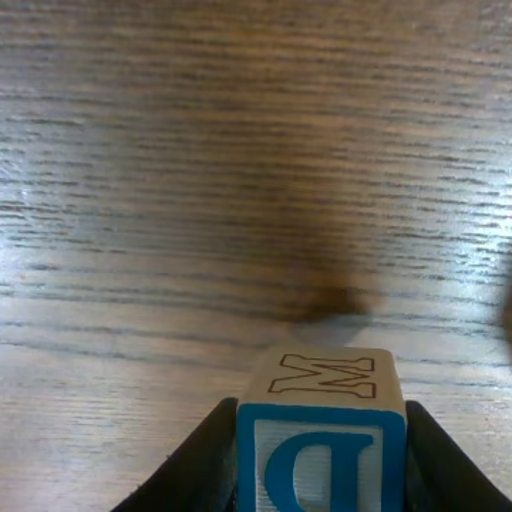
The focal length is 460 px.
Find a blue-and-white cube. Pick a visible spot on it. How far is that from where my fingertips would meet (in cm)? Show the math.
Where the fingertips would meet: pixel (316, 423), depth ≈ 9.5 cm
Blue-and-white cube: pixel (323, 411), depth ≈ 7.8 cm
Forward = object depth − fingertip depth = 7.8 − 9.5 = -1.7 cm
Right of the fingertips ≈ 0.1 cm
Down from the fingertips ≈ -0.8 cm
Straight-line distance = √(forward² + right² + down²) = √((-1.7)² + 0.1² + (-0.8)²) = 1.9 cm
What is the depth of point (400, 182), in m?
0.087
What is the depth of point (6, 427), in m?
0.138
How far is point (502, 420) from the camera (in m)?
0.138
